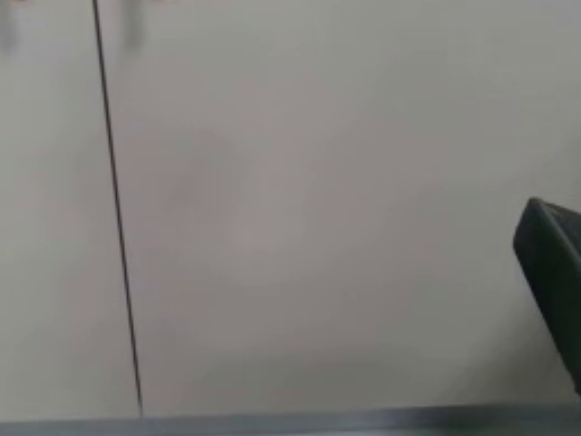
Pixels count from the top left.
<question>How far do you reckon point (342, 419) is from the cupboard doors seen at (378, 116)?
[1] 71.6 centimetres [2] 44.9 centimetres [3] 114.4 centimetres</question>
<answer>[2]</answer>
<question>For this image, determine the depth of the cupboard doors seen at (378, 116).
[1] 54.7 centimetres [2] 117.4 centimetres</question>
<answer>[1]</answer>
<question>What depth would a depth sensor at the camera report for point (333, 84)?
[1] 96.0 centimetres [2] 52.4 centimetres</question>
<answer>[2]</answer>
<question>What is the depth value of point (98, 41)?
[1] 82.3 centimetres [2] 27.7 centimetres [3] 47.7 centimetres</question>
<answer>[3]</answer>
